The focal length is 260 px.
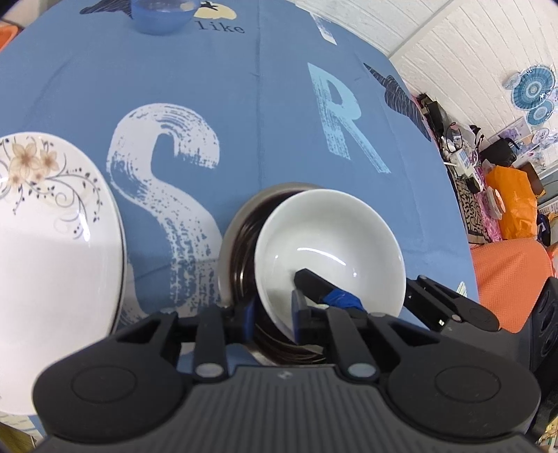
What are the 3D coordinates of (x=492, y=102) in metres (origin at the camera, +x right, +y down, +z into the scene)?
(0.963, -0.609, 0.821)

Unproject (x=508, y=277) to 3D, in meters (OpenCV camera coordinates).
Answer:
(0.759, 0.159, 0.643)

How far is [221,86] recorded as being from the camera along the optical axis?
264 mm

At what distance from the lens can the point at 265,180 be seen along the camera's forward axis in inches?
9.68

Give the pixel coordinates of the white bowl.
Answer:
(327,251)

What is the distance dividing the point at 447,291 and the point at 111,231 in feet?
0.82

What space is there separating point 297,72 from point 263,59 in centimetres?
5.8

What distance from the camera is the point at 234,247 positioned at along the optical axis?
152 millimetres

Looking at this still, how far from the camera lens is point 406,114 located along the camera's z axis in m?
0.51

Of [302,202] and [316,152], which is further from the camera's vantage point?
[316,152]

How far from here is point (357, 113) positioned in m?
0.39

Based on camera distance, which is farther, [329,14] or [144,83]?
[329,14]

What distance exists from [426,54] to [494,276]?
0.81m

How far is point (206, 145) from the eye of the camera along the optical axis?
0.746ft

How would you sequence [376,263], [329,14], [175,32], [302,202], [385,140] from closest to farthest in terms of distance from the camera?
[302,202], [376,263], [175,32], [385,140], [329,14]

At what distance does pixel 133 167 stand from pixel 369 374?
216 mm

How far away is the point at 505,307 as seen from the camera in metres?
0.63

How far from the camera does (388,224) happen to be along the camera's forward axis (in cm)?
31.8
